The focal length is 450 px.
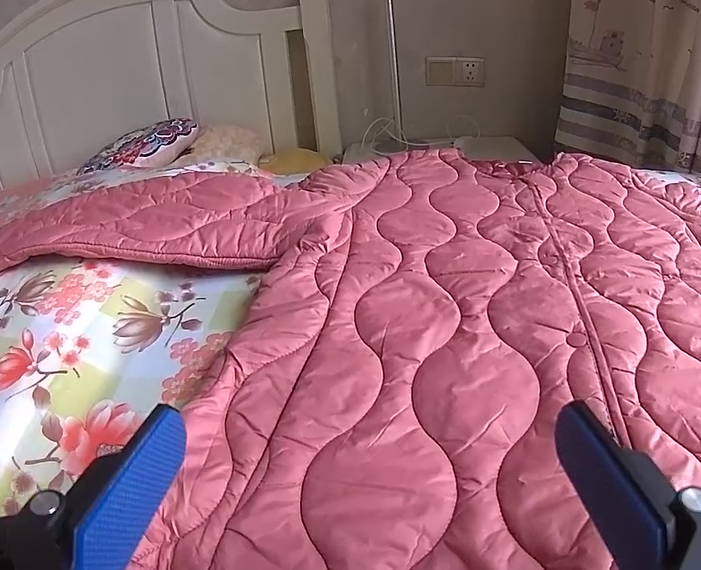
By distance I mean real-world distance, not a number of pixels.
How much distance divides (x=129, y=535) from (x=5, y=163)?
6.091 feet

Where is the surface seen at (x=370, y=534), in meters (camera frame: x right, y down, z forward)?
(0.008, 0.116, 0.184)

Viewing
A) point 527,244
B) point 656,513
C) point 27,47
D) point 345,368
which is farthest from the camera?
point 27,47

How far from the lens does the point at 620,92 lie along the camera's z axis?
32.40 inches

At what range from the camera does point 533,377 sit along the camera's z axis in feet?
0.837

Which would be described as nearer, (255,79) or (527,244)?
(527,244)

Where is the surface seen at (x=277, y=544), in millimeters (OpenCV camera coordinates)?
(-35, 121, 182)

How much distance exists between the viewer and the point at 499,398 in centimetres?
24.6

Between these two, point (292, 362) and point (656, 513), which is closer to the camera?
point (656, 513)

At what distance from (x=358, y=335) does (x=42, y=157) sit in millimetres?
1579

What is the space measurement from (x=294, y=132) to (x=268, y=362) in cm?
108.2

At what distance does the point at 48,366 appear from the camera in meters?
0.301

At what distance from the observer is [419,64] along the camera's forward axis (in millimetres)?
1157

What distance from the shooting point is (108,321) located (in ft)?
1.177

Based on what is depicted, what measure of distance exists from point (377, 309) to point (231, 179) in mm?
280

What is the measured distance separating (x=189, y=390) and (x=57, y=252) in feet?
0.765

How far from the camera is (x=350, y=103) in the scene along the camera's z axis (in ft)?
4.024

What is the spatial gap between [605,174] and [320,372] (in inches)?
18.44

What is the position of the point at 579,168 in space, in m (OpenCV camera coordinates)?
(0.304, -0.156, 0.528)

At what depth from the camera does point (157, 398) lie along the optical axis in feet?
0.992

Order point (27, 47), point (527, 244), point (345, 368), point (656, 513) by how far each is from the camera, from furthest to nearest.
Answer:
point (27, 47) > point (527, 244) > point (345, 368) > point (656, 513)

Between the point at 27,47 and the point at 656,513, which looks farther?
the point at 27,47

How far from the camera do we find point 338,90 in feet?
3.958
